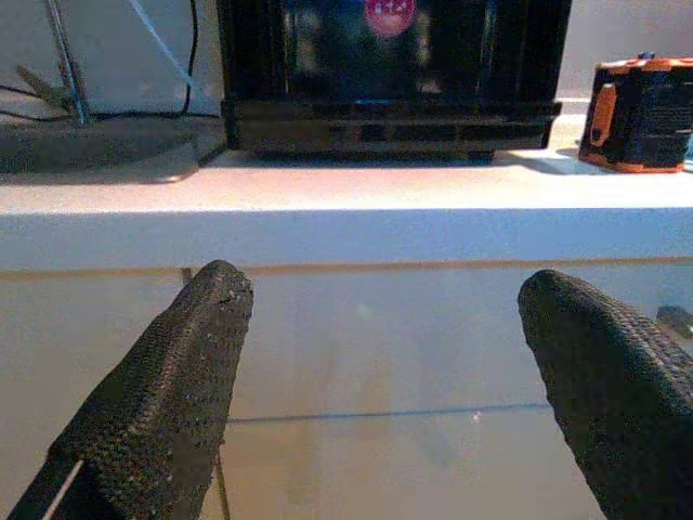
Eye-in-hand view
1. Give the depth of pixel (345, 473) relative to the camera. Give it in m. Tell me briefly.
Looking through the camera, pixel (345, 473) is about 0.37 m away.
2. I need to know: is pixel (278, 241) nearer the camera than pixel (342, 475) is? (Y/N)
Y
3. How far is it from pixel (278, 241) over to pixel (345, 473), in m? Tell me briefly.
Pixel (278, 241) and pixel (345, 473) sit about 0.22 m from each other.
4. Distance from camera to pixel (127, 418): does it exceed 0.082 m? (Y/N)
N
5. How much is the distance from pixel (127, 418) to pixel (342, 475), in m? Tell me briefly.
As the crow flies, pixel (127, 418) to pixel (342, 475) is 0.35 m.
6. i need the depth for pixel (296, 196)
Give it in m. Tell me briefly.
Relative to the camera, pixel (296, 196) sits at a depth of 0.29 m.
